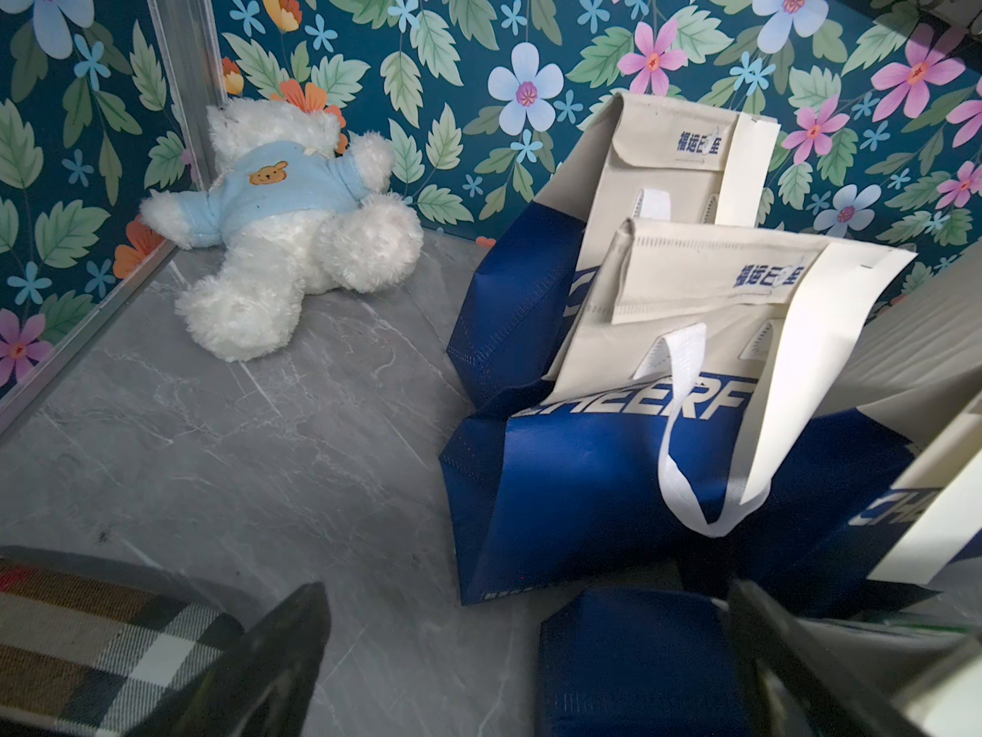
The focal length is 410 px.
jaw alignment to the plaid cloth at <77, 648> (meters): 0.214 left, 0.107 down
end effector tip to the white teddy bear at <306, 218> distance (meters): 0.385
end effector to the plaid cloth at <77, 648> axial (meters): 0.055
